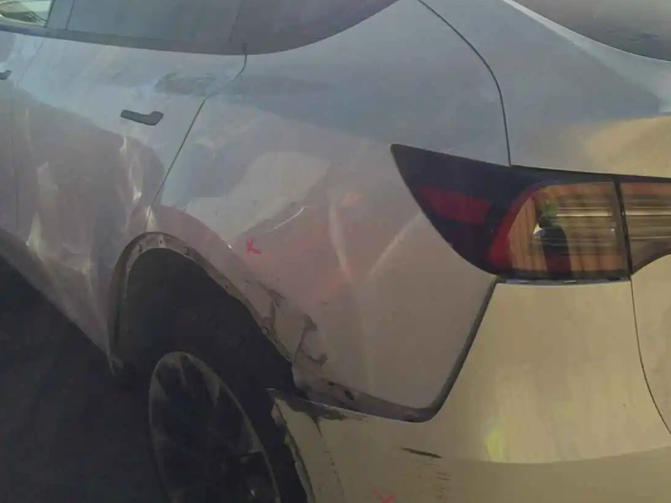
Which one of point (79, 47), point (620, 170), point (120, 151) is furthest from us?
point (79, 47)

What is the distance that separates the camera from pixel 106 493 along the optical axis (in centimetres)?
296

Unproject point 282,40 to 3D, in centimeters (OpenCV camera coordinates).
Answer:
(-12, -48, 205)

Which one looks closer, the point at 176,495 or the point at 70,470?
the point at 176,495

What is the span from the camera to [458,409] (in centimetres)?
157

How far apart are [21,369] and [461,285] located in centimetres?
267

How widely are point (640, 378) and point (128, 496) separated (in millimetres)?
1893

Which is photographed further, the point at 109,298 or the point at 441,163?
the point at 109,298

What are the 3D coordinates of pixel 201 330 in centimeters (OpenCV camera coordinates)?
(-30, 18, 213)

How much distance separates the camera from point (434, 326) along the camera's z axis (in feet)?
5.19

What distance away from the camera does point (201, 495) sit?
93.4 inches

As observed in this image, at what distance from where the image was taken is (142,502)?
292 cm

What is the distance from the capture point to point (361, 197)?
1687 mm

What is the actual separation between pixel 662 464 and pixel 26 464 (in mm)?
2220

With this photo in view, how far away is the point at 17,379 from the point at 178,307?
167 cm

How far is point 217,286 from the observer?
6.92 feet

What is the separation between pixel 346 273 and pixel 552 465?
1.64 feet

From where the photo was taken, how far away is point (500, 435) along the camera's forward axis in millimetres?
1543

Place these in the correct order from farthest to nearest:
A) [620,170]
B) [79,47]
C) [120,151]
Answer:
[79,47] → [120,151] → [620,170]

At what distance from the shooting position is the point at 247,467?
6.99 feet

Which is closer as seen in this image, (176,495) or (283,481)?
(283,481)

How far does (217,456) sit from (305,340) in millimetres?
595

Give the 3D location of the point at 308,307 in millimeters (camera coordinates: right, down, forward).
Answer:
(-51, 107, 1781)
